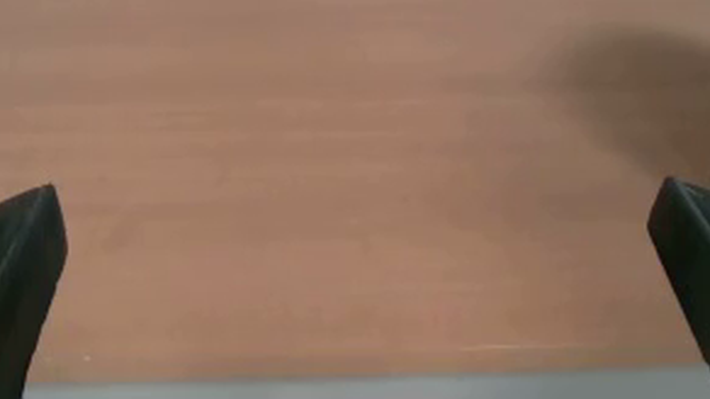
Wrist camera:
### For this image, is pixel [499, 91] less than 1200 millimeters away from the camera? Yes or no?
Yes.

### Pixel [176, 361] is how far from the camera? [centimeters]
Looks like 38.6 centimeters.

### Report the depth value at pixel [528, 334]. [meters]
I'd say 0.407 meters.

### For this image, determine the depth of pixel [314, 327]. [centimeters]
Depth: 40.7 centimeters.

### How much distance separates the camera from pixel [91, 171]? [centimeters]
Roughly 50.1 centimeters.

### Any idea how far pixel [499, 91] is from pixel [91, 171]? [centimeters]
Just about 28.6 centimeters.

